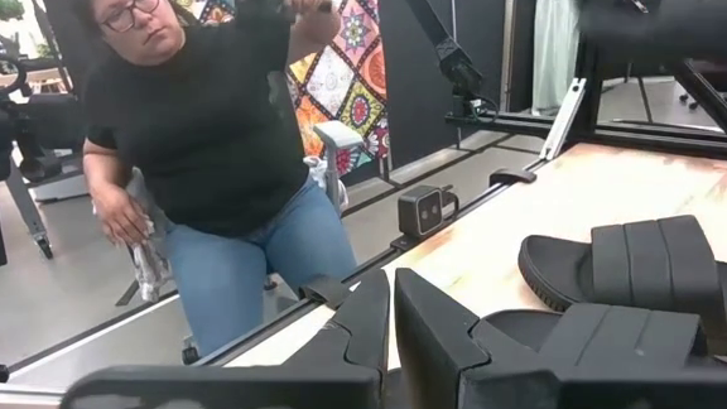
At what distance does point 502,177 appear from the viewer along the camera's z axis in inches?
23.61

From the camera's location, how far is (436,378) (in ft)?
0.230

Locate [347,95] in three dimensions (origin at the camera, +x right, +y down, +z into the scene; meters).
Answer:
(-0.093, -0.628, 2.377)

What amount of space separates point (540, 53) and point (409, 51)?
5.158 feet

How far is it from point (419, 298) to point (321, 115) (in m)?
2.297

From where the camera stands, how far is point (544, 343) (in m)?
0.243

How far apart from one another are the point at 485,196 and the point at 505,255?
0.151 metres

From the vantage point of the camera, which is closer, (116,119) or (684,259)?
(684,259)

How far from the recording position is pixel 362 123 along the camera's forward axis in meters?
2.520

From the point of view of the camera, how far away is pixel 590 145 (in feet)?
2.263

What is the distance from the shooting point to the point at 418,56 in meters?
2.638

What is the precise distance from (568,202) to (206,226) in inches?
21.27

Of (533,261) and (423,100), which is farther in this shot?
(423,100)

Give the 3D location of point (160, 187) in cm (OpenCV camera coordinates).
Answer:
(-32.3, -2.7, 64.2)

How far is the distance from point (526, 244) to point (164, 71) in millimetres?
530

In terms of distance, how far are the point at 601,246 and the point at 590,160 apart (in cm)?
35.6

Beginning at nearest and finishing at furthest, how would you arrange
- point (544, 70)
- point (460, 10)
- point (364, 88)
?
point (364, 88) < point (460, 10) < point (544, 70)

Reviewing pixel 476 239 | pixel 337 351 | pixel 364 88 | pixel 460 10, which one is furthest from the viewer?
pixel 460 10

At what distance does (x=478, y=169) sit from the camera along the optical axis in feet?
9.143

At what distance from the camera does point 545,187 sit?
55.7 cm

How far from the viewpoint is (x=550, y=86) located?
12.001 feet

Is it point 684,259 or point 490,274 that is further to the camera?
point 490,274

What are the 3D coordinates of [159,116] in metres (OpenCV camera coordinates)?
(-0.297, -0.127, 0.587)
